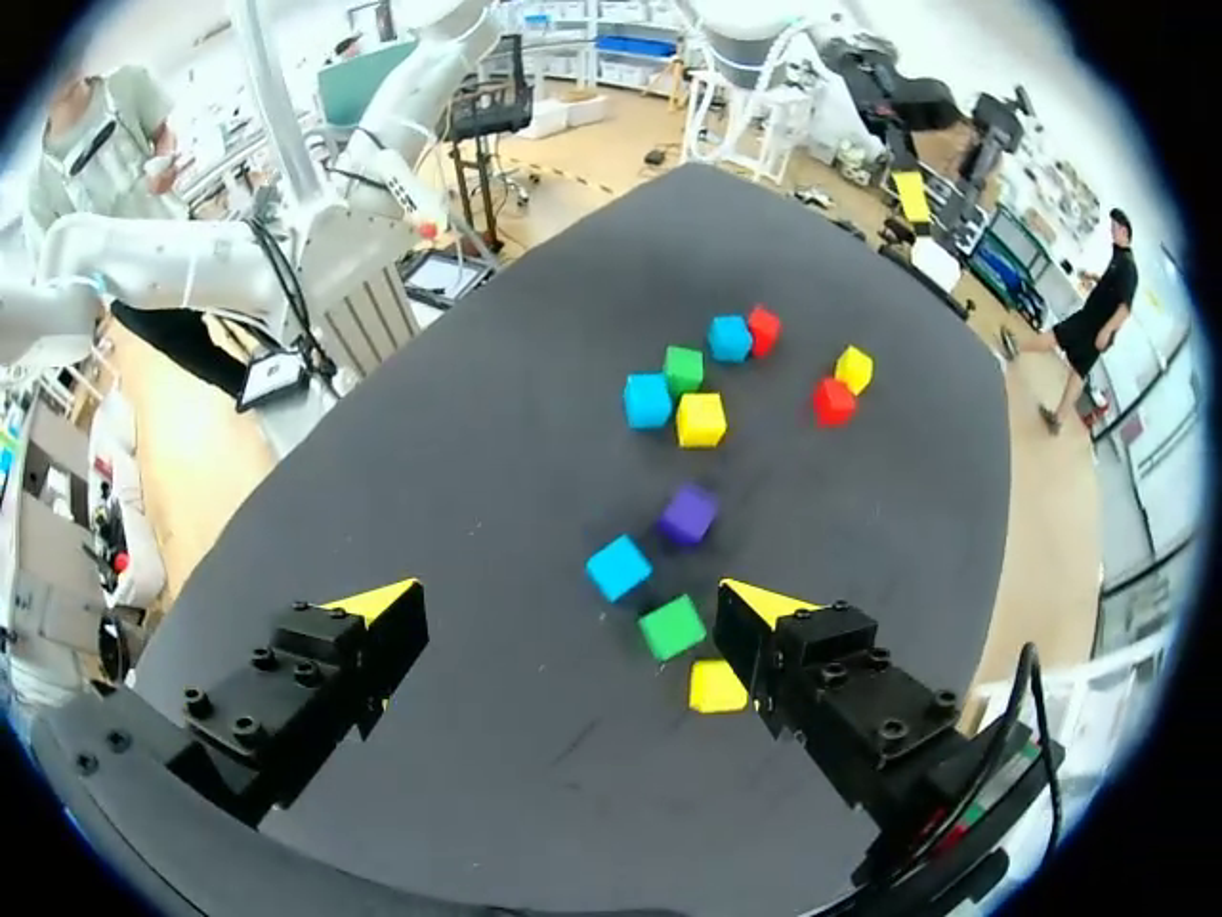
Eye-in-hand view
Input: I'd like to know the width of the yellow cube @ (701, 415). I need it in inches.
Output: 1.5in
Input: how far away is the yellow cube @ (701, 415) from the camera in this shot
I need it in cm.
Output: 29.8cm
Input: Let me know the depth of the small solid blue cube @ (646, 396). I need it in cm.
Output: 30.4cm
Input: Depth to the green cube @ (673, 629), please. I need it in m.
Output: 0.227m
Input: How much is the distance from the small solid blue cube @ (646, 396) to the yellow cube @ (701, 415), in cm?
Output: 4.5cm
